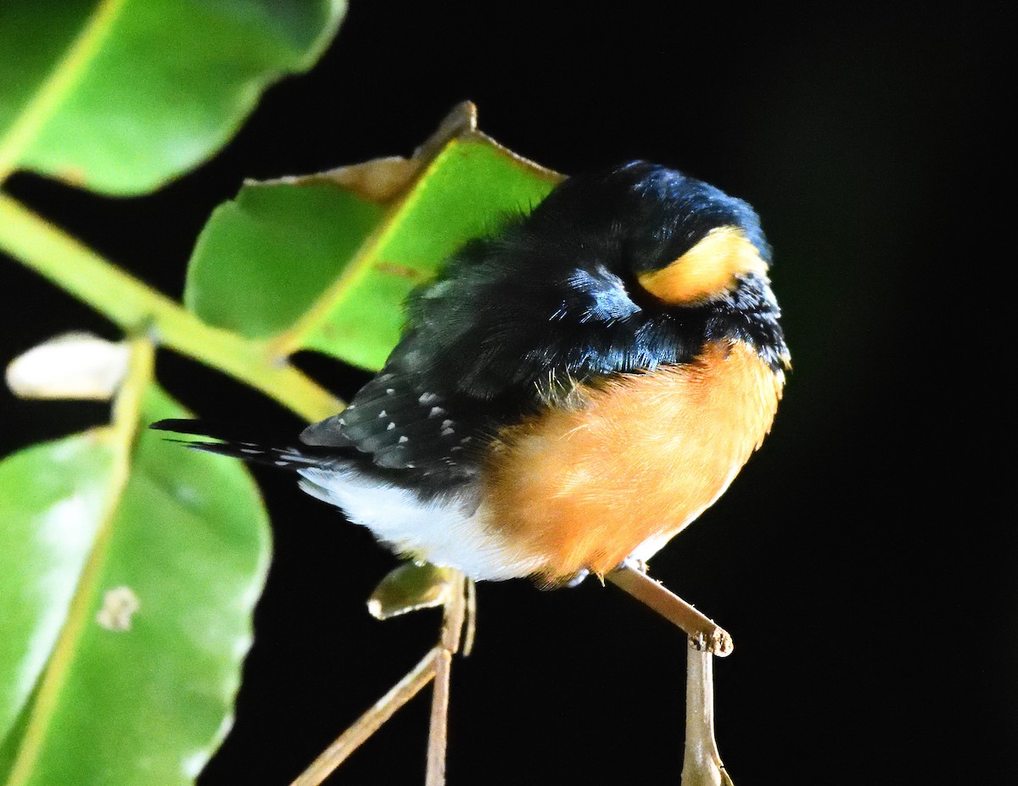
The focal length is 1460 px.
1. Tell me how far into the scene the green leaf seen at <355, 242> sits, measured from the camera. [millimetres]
The depth is 224 mm.
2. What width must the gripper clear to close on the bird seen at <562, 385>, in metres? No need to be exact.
My estimate is 0.05 m.
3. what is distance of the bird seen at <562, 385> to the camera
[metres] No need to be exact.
Its depth is about 0.21 m.
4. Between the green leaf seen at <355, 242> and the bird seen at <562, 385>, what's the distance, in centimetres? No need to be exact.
They're about 4 cm apart.
